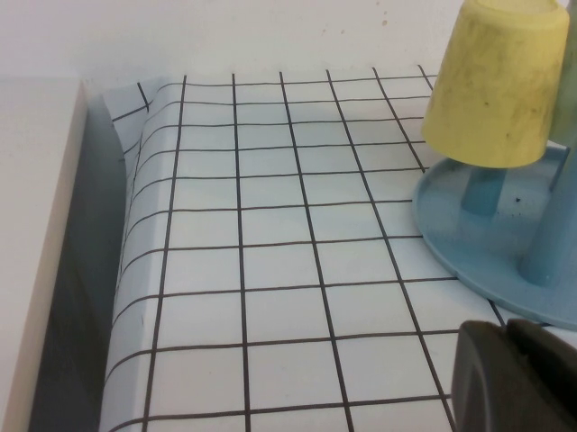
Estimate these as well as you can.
**Question:** Can you tell me whether the spot at pixel <464, 111> or the spot at pixel <500, 185> is closer to the camera? Answer in a sentence.
**Answer:** The spot at pixel <464, 111> is the nearer one.

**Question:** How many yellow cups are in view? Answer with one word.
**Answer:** One

**Question:** How much farther from the camera is the stand at <478, 244> than the spot at pixel <483, 88>? Roughly is fine. Tell me briefly.
**Answer:** Around 52 millimeters, I think.

**Question:** what is distance of the yellow cup at <498, 81> to the camera
Roughly is fine. Tell me briefly.
**Answer:** 308 millimeters from the camera.

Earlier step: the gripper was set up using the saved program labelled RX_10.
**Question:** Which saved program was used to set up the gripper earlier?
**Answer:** Program RX_10

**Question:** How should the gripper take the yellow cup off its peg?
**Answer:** Grip its sides gently and lift it straight up until it clears the peg.

**Question:** Where along the depth axis is the spot at pixel <427, 79>, counting from the camera? Roughly is fine. Answer in a sentence.
**Answer:** The depth is 569 millimeters.

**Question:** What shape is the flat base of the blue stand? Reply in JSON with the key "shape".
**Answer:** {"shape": "round"}

